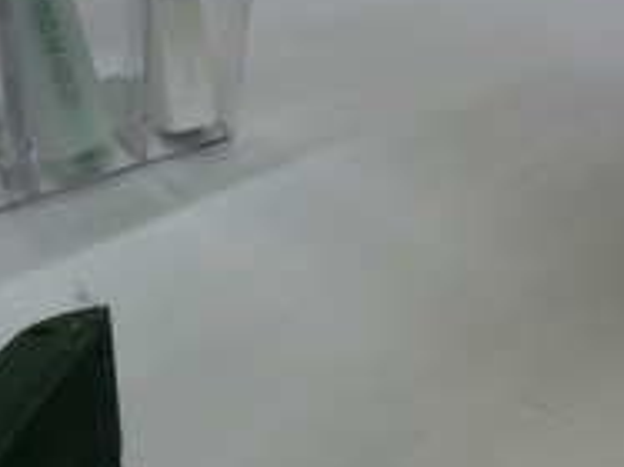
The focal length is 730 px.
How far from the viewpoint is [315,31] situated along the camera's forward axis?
1.230ft

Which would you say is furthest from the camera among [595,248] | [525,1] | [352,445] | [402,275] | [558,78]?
[525,1]

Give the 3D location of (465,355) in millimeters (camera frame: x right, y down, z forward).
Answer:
(49, 39, 227)

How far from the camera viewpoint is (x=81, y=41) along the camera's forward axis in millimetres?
218

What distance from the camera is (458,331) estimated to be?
0.769ft

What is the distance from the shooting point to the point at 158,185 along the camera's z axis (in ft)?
0.864

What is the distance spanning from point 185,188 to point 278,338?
2.95 inches

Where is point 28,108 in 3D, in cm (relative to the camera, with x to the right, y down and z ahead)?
(-8.4, -3.7, 22.0)

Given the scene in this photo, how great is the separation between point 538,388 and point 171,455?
115mm

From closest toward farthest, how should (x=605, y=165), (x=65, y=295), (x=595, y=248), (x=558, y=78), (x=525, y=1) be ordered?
(x=65, y=295) → (x=595, y=248) → (x=605, y=165) → (x=558, y=78) → (x=525, y=1)

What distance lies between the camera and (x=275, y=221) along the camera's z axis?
259mm

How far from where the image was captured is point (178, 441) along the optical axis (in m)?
0.186

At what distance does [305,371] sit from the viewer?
0.692ft

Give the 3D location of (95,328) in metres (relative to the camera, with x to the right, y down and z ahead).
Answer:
(-0.028, 0.012, 0.092)

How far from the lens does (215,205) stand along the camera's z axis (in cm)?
26.1

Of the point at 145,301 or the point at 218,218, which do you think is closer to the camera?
the point at 145,301

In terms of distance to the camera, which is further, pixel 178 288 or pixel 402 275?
pixel 402 275

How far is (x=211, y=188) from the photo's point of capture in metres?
0.267

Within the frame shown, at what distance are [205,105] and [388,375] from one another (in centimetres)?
12.1

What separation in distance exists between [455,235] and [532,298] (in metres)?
0.038

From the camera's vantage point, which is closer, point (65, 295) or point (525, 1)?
point (65, 295)

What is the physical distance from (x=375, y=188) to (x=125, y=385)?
5.13 inches
